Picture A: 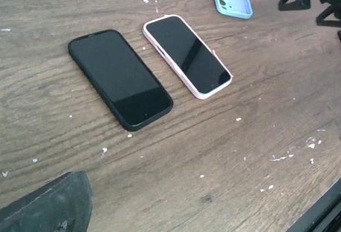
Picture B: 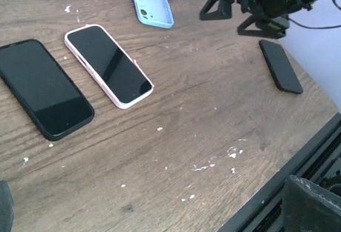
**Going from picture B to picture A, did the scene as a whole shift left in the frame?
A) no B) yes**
A) no

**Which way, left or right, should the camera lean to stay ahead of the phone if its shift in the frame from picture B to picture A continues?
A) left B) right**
B) right

